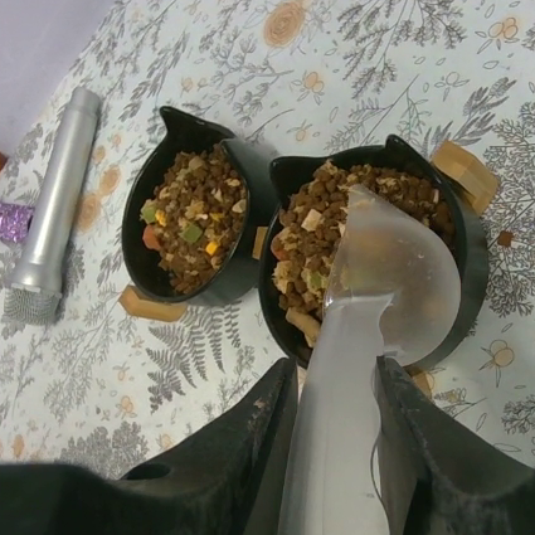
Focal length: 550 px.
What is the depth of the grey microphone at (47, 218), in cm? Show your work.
Actual size ≈ 23.3 cm
Opposite edges: (26, 322), (74, 89)
Size in pixels = sqrt((74 - 26)^2 + (322 - 89)^2) = 238 px
Depth = focal length * actual size / size in pixels = 550 * 23.3 / 238 = 53.8 cm
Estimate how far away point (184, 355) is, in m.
0.425
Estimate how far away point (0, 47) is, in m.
0.569
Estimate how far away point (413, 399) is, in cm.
11.3
